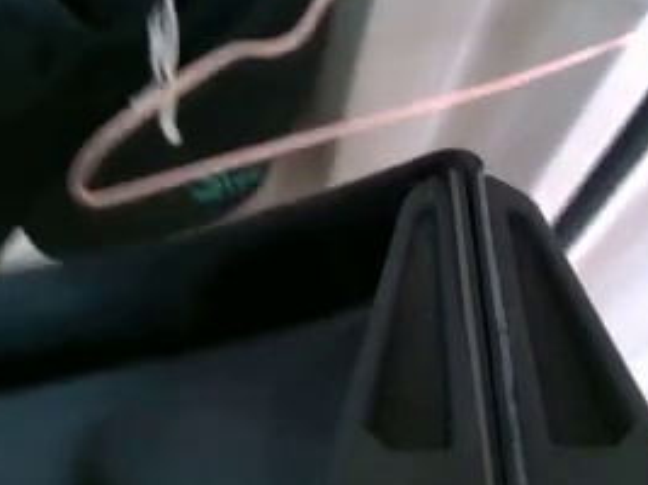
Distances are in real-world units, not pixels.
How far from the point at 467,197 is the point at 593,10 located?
0.544m

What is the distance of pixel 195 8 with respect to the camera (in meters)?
0.559

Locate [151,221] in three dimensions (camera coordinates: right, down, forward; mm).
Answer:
(-156, -19, 759)

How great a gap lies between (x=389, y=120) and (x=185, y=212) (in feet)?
0.704

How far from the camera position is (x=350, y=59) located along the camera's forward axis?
0.680 m

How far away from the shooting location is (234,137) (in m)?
0.709

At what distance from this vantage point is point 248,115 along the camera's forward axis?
69.9cm

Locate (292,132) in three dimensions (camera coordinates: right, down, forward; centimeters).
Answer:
(-2.7, -10.6, 77.3)

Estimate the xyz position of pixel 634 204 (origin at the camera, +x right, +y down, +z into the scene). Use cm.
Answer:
(33.2, -4.0, 81.2)

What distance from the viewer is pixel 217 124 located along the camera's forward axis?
67.9 centimetres

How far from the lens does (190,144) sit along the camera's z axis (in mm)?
678

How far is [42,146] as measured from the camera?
1.956 ft

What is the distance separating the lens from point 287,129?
0.762 metres

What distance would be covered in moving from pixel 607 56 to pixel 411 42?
0.541 feet

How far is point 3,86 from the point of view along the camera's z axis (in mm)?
467
